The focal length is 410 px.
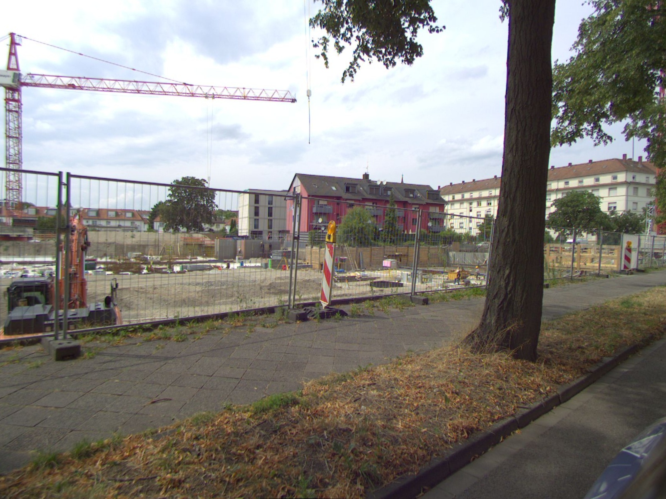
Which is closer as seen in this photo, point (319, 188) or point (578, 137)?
point (578, 137)

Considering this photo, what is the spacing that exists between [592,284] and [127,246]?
254ft

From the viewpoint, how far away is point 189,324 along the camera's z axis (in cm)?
2053

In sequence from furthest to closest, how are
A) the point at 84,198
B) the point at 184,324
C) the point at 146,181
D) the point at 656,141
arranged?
the point at 656,141 → the point at 184,324 → the point at 146,181 → the point at 84,198

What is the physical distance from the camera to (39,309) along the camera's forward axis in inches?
389

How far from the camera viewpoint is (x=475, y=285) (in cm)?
4227

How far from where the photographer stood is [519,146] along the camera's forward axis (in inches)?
192

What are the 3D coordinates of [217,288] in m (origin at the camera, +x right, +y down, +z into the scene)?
(-8.35, 2.71, 29.31)

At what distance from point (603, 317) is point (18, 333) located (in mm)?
12757

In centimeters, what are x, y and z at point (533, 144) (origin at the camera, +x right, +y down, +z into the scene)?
(224, -113, 481)

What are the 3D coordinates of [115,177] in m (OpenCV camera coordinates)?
(-2.62, -0.84, 4.79)

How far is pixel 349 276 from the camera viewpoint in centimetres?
4737

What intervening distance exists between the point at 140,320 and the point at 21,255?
62.4 m

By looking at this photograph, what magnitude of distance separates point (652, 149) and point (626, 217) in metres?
59.2

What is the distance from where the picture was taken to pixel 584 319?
7905 mm

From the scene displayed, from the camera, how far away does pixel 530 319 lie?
7.64 m

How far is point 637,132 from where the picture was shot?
2362 cm

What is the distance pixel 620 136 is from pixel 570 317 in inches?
433

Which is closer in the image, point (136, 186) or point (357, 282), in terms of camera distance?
point (136, 186)

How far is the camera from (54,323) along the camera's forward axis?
32.2ft

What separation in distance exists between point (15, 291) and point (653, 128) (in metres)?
29.5

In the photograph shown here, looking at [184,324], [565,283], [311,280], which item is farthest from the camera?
[311,280]

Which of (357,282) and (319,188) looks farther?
(319,188)
